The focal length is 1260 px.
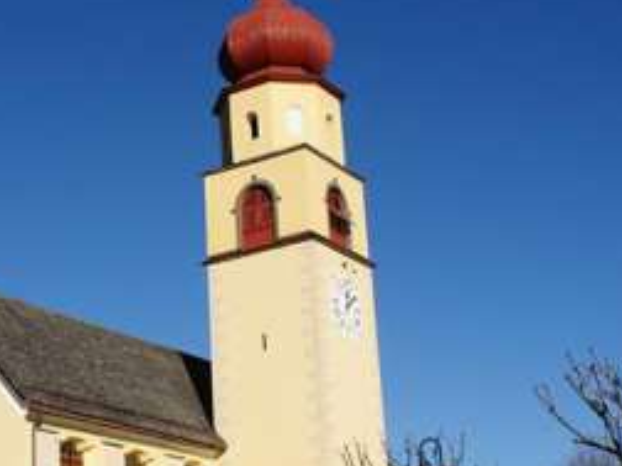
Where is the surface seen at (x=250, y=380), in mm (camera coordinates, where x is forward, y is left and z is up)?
(41668, 1998, -4911)

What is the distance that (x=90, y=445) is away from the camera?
35.7 m

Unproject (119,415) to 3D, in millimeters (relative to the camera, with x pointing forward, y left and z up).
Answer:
(36886, 5662, -5418)

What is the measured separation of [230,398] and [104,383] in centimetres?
485

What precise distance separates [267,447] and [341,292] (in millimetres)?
5910

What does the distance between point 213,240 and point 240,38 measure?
709 cm

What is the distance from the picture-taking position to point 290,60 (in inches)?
1742

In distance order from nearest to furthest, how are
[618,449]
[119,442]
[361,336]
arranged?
[618,449]
[119,442]
[361,336]

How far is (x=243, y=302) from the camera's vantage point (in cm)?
4254

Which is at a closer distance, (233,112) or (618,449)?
(618,449)

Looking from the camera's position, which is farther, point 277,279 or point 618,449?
point 277,279

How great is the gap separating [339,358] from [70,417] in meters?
10.2

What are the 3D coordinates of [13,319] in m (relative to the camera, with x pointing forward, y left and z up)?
(39.15, 9.39, -2.71)

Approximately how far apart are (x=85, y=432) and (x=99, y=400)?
5.89 feet

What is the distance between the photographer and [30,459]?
3296 cm

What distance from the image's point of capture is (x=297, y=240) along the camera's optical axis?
4190cm

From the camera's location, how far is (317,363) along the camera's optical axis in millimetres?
40381

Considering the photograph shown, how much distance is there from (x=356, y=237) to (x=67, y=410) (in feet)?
46.6

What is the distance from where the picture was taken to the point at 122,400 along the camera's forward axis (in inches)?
1512

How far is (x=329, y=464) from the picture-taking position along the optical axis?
39240mm

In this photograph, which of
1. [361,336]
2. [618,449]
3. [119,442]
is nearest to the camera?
[618,449]

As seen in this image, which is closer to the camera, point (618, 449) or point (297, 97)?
point (618, 449)

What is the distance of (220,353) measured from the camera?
1674 inches
